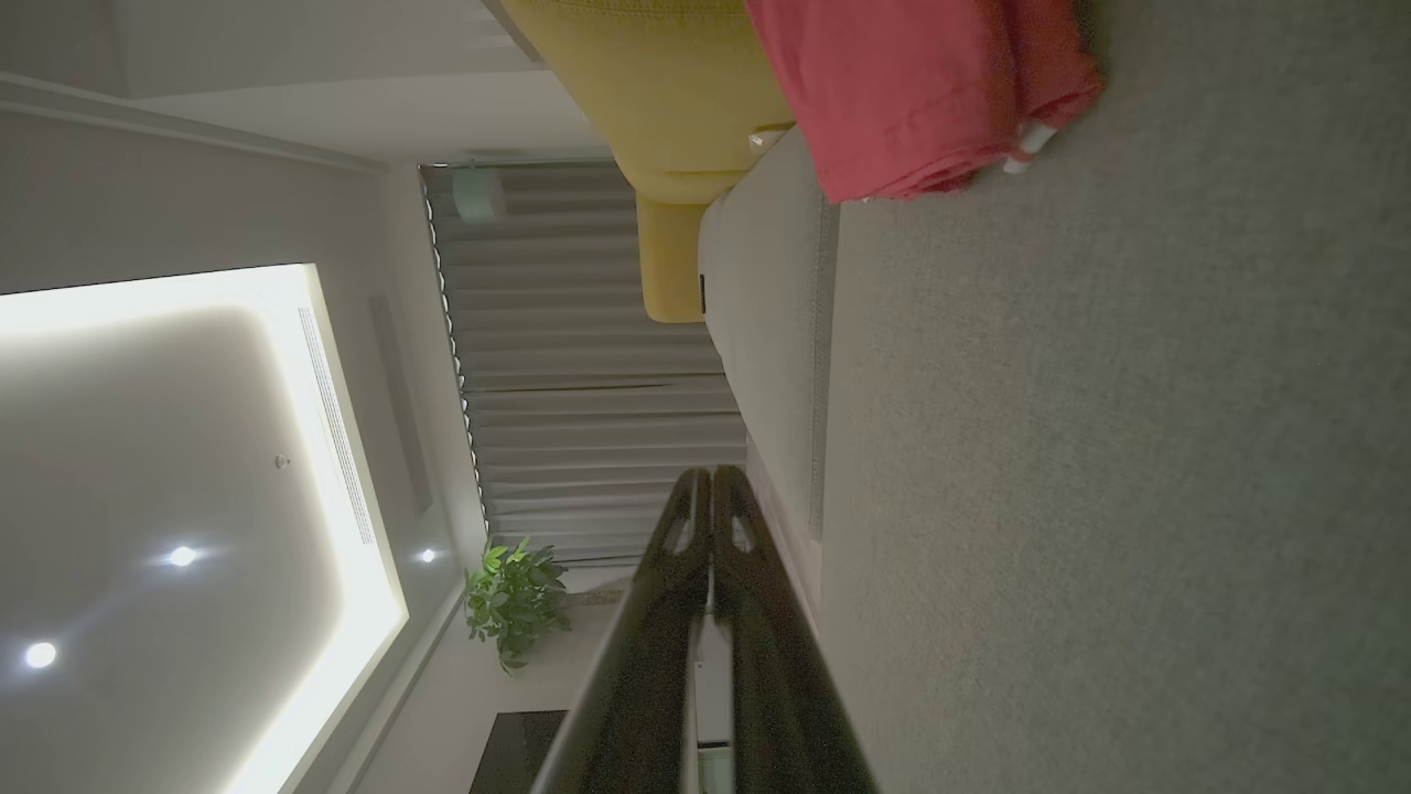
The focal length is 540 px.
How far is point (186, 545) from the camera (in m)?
1.96
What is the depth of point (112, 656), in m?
1.49
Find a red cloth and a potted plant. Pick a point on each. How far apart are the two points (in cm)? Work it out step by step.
Red cloth: pixel (918, 78), depth ≈ 15.9 cm
Potted plant: pixel (512, 588), depth ≈ 352.9 cm
Difference in the image plane ≈ 170.9 cm
Depth difference = 352.9 − 15.9 = 337.0 cm
Total distance = √(difference in the image plane² + depth difference²) = √(170.9² + 337.0²) = 377.9 cm
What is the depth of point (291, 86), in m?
1.59
